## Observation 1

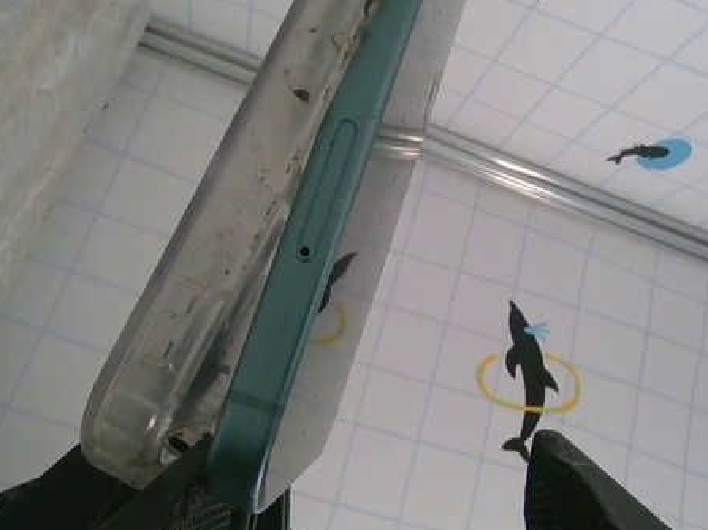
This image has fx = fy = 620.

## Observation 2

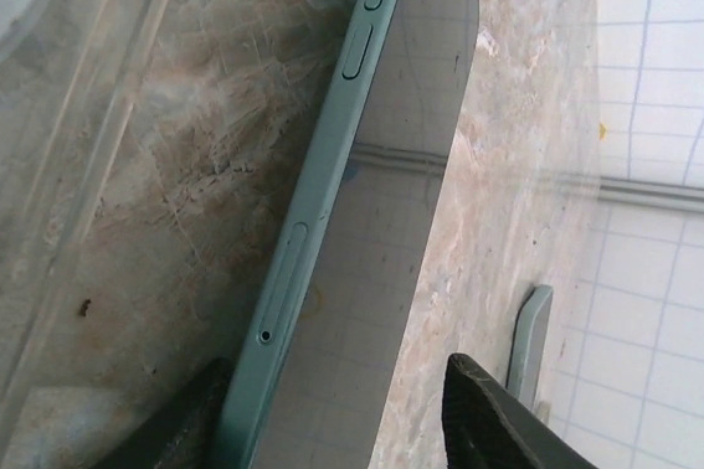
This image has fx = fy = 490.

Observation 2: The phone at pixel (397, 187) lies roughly 1.9 inches from the fingertips.
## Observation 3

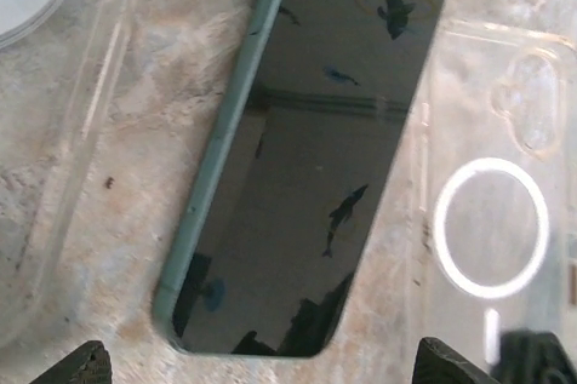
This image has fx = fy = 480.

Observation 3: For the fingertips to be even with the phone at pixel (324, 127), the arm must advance 2.3 inches.
